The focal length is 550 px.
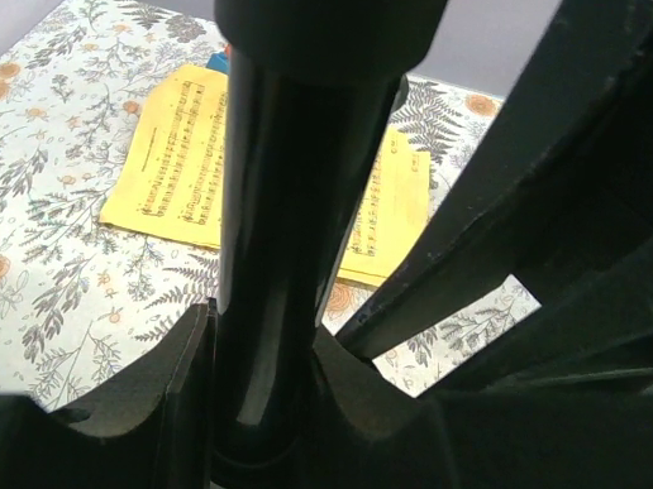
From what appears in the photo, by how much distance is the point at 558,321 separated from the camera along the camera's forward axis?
12.5 cm

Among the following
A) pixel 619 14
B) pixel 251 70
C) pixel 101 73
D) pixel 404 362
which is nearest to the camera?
pixel 251 70

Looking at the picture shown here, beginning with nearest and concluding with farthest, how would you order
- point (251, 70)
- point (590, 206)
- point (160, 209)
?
point (251, 70)
point (590, 206)
point (160, 209)

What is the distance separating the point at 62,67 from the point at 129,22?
12.8cm

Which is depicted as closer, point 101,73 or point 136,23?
point 101,73

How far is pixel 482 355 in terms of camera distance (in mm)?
133

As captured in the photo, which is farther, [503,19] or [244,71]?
[503,19]

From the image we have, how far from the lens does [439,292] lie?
5.99 inches

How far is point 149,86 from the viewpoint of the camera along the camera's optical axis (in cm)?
63.4

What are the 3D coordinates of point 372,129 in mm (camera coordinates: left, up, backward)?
(-5, 14, -68)

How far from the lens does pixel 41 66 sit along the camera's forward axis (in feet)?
2.045

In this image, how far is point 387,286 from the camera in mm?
147

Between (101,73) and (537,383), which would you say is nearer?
(537,383)

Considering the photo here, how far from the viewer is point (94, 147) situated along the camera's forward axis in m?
0.557

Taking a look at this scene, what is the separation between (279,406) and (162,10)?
0.756m

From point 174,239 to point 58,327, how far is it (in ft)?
0.426

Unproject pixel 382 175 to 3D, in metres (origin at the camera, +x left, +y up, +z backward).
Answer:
(-0.059, 0.076, -0.602)

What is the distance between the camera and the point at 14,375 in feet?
1.301

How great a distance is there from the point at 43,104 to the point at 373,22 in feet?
2.097

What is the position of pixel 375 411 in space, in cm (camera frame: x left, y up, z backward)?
(-0.6, -2.3, -7.7)

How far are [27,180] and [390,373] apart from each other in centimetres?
39.7

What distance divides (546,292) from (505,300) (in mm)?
364

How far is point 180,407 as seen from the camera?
7.9 centimetres
